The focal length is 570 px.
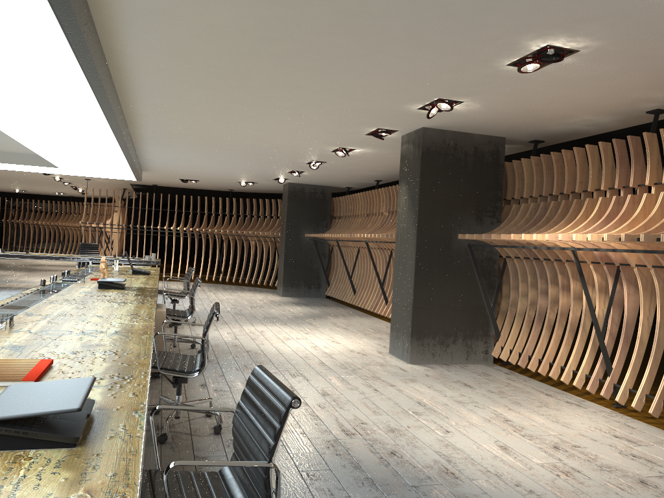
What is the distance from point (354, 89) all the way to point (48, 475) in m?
4.46

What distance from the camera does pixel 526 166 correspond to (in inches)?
272

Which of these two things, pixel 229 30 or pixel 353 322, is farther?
pixel 353 322

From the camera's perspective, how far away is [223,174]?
13.1 m

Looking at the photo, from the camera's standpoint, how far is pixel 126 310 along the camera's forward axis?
14.2ft

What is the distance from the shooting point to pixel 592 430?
4.51 m

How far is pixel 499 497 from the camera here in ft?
10.4

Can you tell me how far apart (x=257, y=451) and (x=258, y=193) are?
17.9 metres

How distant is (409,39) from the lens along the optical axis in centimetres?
395

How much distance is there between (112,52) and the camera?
4613 mm

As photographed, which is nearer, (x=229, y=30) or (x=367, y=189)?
(x=229, y=30)

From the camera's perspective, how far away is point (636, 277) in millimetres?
5342

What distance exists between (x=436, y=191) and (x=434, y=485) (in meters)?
4.08

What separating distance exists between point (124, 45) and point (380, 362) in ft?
14.1

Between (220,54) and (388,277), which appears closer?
(220,54)

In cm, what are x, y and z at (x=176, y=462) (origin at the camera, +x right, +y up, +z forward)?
(-44, -63, 162)

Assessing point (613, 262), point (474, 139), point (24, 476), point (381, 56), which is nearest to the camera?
point (24, 476)

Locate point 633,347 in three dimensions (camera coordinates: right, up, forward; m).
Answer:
(4.77, -1.72, 9.09)

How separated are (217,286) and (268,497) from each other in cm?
1440

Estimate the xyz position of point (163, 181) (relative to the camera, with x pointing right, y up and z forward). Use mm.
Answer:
(-4639, 1572, 15789)

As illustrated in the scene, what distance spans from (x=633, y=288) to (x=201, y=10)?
14.5ft

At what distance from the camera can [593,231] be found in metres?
5.43

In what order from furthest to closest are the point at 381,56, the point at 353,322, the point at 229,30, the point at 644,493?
the point at 353,322 > the point at 381,56 > the point at 229,30 > the point at 644,493
